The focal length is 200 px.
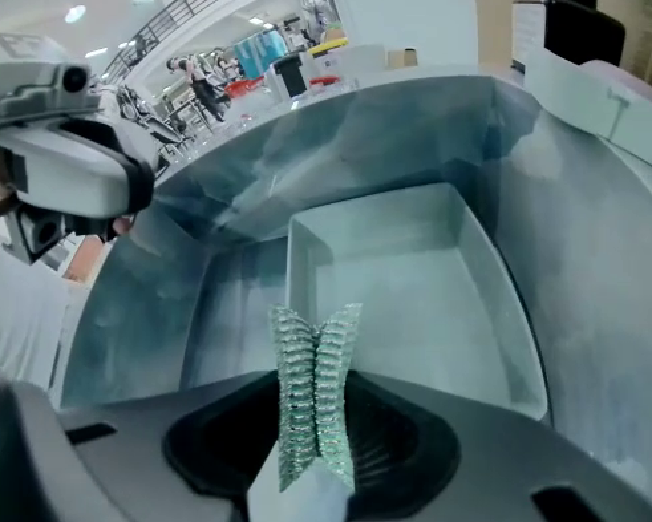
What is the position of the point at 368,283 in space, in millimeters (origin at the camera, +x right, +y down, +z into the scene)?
(39, 20, 179)

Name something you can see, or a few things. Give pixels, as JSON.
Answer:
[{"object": "green mesh scrubber", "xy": [316, 387]}]

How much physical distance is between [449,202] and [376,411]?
18.5cm

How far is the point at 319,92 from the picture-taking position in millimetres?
145

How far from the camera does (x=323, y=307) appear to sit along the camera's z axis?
0.179 metres

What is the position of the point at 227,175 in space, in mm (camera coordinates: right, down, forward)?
(-90, -80, 168)

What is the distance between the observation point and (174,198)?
17.9 cm

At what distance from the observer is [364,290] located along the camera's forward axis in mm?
176

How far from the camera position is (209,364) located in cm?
17.0

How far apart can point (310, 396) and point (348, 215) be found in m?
0.156

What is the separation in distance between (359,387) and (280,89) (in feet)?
3.794

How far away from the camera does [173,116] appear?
2879mm

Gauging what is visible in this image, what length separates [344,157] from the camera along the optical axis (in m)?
0.161

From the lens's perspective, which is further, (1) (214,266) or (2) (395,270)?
(1) (214,266)

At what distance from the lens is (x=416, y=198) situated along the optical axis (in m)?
0.179

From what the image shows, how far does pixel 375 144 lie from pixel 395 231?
0.082 meters

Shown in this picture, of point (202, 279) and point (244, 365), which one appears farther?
point (202, 279)

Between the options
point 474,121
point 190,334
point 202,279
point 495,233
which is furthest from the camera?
point 202,279
